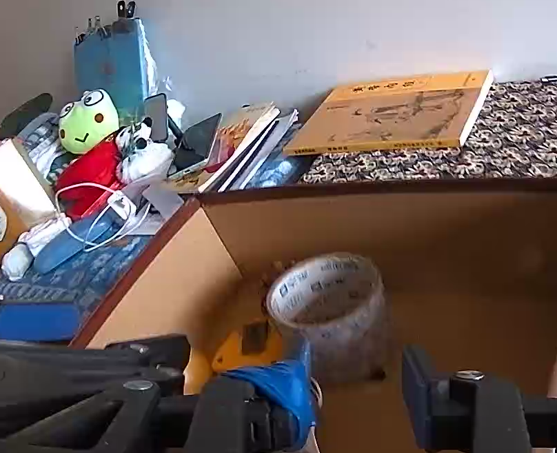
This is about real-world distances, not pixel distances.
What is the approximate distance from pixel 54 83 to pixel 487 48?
1052mm

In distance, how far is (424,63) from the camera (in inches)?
26.75

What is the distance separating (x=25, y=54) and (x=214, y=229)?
3.534 feet

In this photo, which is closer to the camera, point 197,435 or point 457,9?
point 197,435

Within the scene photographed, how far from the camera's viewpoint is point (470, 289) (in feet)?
1.188

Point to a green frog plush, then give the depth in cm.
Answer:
[87,127], 88.6 cm

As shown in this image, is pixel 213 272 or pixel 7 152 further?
pixel 7 152

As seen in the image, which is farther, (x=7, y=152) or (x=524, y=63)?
(x=7, y=152)

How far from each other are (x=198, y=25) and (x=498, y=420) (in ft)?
2.893

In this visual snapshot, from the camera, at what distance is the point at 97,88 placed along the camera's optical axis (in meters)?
0.991

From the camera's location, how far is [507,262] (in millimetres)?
330

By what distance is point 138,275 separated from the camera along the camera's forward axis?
398 millimetres

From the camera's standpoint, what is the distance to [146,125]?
83.1cm

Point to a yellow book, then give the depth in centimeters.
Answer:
[394, 114], 63.6 centimeters

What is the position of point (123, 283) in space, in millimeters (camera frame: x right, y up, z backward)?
(-122, -44, -387)

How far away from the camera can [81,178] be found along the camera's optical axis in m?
0.812

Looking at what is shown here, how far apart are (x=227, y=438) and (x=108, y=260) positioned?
0.657 metres

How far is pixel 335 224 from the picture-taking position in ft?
1.273

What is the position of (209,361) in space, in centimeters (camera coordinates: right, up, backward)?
(-5.9, -11.2, -41.8)
